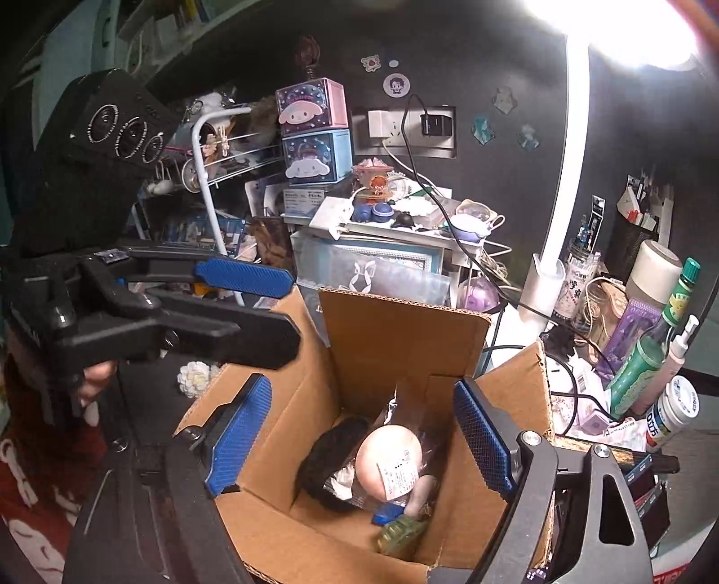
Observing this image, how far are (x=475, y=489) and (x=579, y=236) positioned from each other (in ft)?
1.356

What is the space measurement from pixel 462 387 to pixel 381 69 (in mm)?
531

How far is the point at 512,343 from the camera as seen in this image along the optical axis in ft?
0.928

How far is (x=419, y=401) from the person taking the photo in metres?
0.247

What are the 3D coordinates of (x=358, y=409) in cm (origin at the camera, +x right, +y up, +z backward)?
(0.0, -11.9, -30.5)

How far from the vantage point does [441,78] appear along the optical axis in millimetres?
338

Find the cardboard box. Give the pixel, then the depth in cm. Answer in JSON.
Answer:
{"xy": [404, 341], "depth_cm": 21.5}

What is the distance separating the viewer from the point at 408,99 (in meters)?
0.386

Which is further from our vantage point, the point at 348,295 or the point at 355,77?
the point at 355,77

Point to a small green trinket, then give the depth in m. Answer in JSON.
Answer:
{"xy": [399, 532], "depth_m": 0.178}

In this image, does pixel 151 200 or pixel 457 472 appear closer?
pixel 457 472

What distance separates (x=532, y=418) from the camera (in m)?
0.127

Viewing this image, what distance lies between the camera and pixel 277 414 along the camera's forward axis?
199mm

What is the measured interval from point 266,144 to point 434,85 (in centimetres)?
35.0

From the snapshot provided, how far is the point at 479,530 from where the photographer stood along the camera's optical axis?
10.4 cm

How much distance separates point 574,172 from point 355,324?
0.303 metres

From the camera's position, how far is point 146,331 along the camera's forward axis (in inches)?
2.29

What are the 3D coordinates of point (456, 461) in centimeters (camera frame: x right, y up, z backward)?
(7.9, -12.5, -18.8)

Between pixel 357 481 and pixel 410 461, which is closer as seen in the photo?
pixel 357 481

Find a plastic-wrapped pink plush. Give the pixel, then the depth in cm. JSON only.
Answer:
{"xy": [389, 455], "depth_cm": 20.4}
